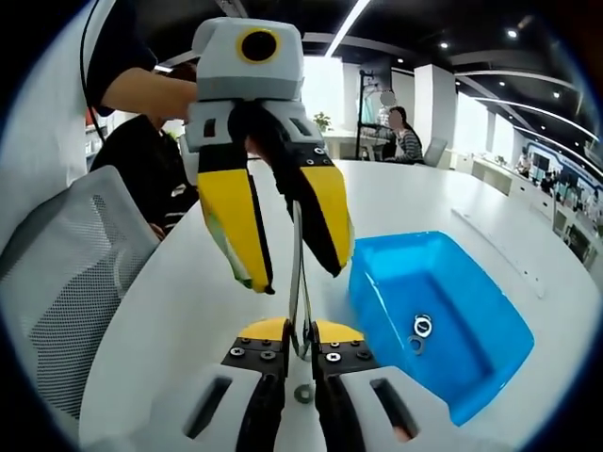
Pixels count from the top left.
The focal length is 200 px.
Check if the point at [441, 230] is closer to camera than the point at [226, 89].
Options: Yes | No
No
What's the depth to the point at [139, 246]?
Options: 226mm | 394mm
226mm
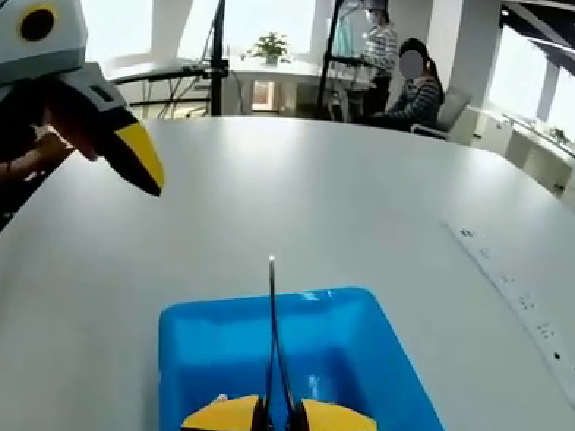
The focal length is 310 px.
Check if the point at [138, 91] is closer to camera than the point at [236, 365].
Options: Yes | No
No
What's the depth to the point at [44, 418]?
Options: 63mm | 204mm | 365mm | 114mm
114mm
